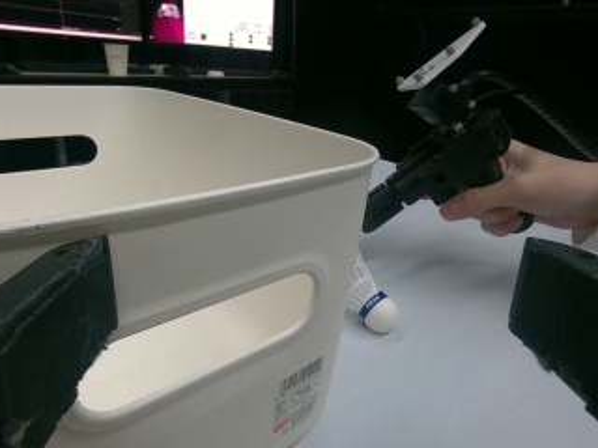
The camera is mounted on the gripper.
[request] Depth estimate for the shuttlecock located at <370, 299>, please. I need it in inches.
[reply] The depth is 11.7 inches.
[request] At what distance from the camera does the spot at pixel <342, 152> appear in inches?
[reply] 7.5 inches, roughly.
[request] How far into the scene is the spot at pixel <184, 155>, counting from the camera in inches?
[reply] Roughly 11.9 inches from the viewpoint.
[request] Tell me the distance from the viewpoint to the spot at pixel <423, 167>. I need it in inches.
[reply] About 12.6 inches from the camera.
